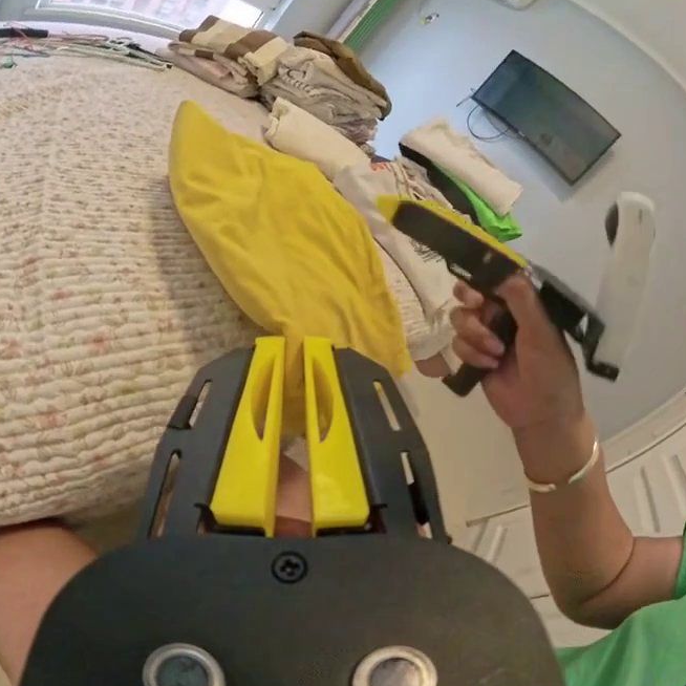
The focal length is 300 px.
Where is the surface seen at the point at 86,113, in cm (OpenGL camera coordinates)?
(-38.6, 36.4, -25.8)

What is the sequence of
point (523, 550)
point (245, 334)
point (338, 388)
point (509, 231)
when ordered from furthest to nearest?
point (523, 550)
point (509, 231)
point (245, 334)
point (338, 388)

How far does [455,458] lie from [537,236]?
5.258ft

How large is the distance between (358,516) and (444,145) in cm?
85.2

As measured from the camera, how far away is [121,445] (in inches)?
5.96

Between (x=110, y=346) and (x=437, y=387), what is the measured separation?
5.720 feet

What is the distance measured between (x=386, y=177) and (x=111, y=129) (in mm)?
532

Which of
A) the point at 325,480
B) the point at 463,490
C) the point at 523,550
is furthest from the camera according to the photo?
the point at 463,490

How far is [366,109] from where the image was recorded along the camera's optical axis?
0.825 meters

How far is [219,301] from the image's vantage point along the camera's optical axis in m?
0.233

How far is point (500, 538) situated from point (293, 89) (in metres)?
1.800

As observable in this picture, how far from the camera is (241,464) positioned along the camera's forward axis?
6.9cm

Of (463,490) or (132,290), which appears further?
(463,490)

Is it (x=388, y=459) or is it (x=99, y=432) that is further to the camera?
(x=99, y=432)

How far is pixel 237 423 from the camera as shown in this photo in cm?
7.8

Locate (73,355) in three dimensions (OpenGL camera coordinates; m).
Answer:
(-0.168, -0.009, -0.136)

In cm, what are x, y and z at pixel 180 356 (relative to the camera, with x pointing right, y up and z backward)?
(-11.6, -1.0, -19.2)

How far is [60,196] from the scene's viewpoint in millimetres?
166

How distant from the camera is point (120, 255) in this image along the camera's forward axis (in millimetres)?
189

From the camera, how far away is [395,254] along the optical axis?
55.0cm

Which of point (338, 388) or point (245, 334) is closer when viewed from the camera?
point (338, 388)

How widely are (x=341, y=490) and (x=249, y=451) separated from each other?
0.026 m

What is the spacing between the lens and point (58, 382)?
12.4 cm
